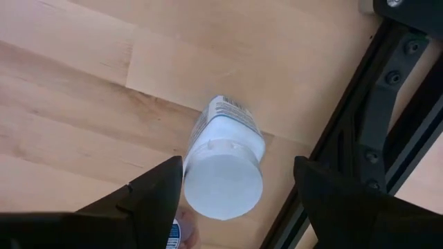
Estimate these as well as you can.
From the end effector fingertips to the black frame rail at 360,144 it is 8.9 centimetres.
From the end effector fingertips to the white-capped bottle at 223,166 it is 1.0 centimetres.
